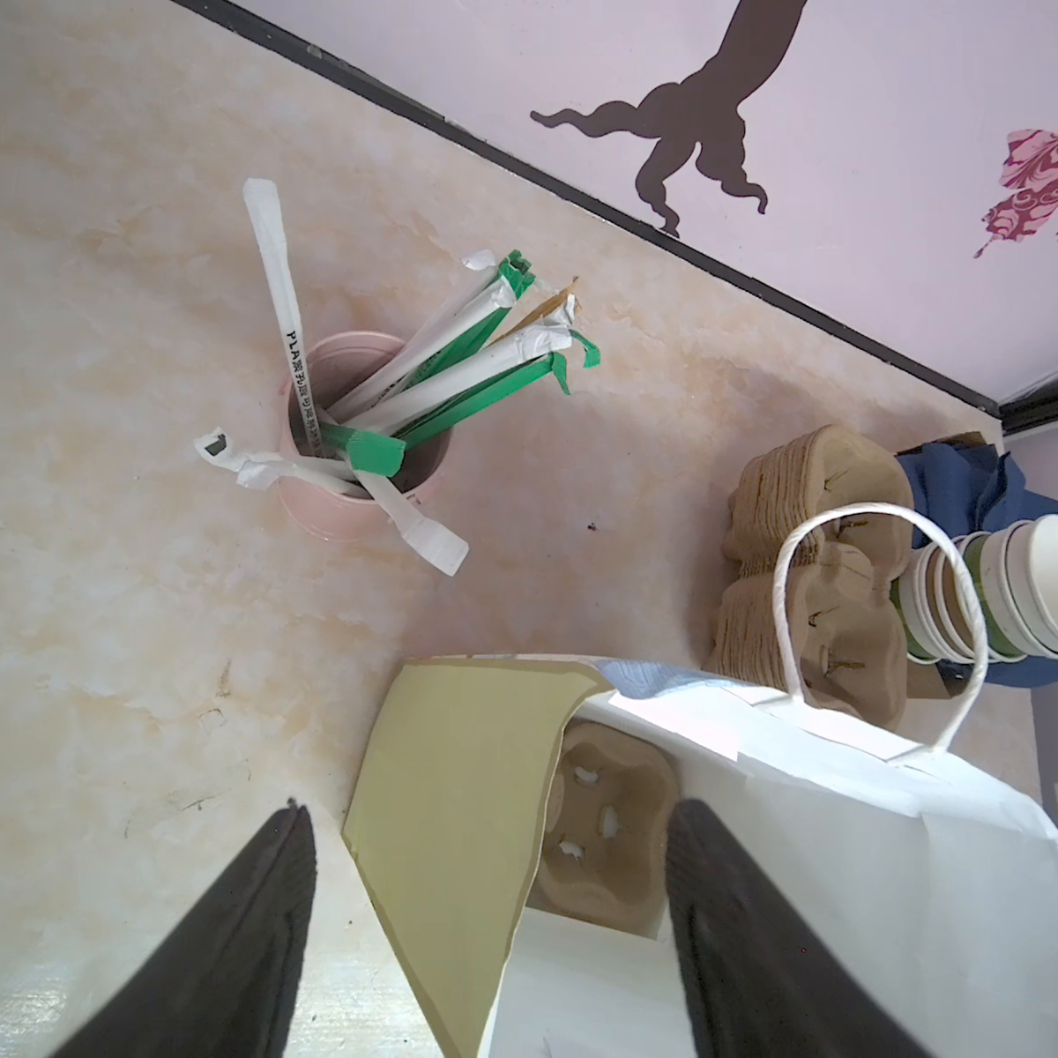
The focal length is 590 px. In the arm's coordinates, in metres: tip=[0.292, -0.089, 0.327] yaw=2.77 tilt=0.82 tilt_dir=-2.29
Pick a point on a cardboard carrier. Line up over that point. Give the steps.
Cardboard carrier: at (601, 825)
Spot straight below the gripper: (307, 734)
Gap right in the image ≈ 0.202 m
Gap up in the image ≈ -0.061 m
Image right, in the arm's axes = (cos(yaw), sin(yaw)) = (cos(2.77), sin(2.77)) = (-0.932, 0.363)
Image up, in the arm's axes = (-sin(yaw), cos(yaw)) = (-0.363, -0.932)
Move = gap right × image right + gap up × image up = 0.202 × (-0.932, 0.363) + (-0.061) × (-0.363, -0.932) = (-0.166, 0.130) m
Goal = tip + move = (0.292, -0.089) + (-0.166, 0.130) = (0.126, 0.041) m
Length of the move = √((-0.166)² + 0.130²) = 0.211 m
Lined up before moving (within 0.02 m)? 0.211 ≥ 0.02, so no
